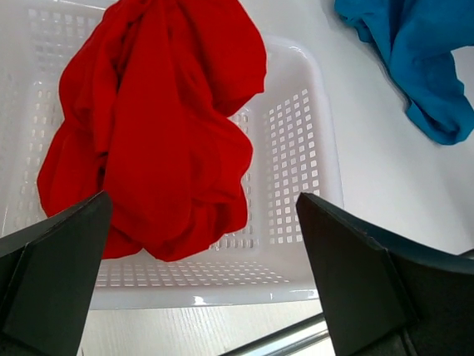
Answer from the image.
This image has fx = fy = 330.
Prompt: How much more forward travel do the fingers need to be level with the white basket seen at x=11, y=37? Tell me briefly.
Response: I'd say 203 millimeters.

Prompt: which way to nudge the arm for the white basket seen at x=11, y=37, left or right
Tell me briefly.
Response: My answer: left.

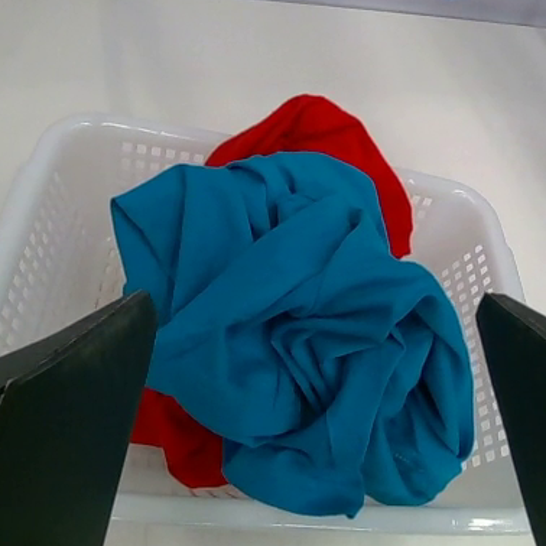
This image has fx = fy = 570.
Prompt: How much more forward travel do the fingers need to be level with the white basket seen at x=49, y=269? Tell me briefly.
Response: I'd say 142 millimeters.

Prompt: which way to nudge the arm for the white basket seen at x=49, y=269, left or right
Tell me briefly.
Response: My answer: left.

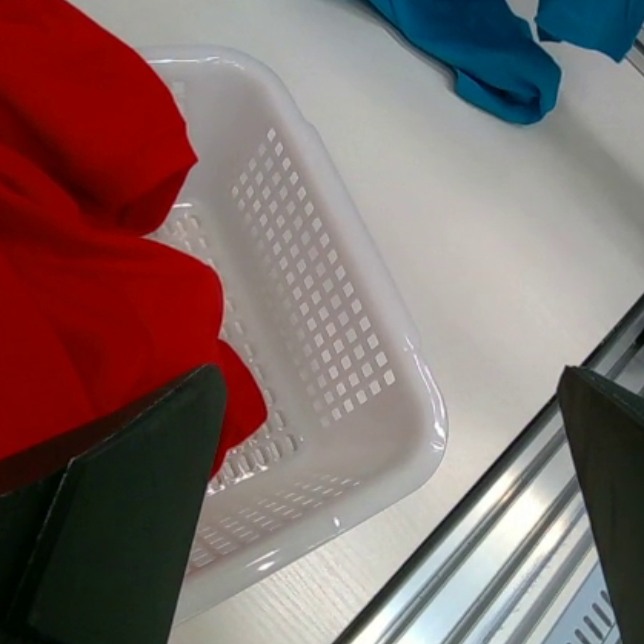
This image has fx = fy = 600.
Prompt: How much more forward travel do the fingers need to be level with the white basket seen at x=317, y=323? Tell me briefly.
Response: I'd say 131 millimeters.

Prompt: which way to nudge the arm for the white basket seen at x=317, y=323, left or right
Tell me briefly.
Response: My answer: left.

